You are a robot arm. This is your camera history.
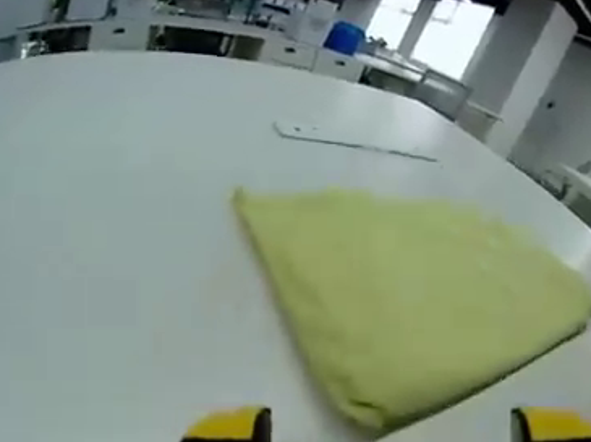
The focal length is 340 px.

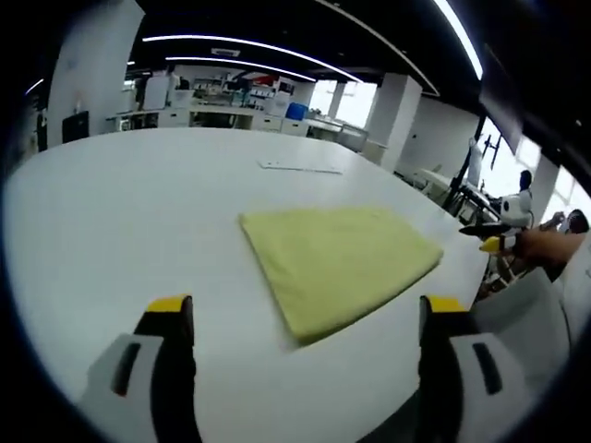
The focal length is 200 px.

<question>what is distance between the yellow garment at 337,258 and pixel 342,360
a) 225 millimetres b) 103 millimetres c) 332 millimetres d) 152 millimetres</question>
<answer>d</answer>
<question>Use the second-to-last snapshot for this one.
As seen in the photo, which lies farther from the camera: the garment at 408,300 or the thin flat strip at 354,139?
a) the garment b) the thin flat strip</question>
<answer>b</answer>
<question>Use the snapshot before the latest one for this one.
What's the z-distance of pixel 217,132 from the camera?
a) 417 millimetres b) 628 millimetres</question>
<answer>a</answer>
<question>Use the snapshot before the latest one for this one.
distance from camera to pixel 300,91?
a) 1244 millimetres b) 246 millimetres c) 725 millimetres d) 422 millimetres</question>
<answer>c</answer>
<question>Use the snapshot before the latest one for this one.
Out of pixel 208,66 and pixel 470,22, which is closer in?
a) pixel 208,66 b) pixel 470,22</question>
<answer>a</answer>
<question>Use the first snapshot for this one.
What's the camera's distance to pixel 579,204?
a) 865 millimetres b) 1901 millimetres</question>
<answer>b</answer>
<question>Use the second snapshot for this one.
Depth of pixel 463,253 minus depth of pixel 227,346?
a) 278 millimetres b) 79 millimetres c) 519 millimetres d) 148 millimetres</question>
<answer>a</answer>
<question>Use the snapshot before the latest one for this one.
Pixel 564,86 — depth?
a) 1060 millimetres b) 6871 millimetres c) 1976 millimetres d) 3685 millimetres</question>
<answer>d</answer>
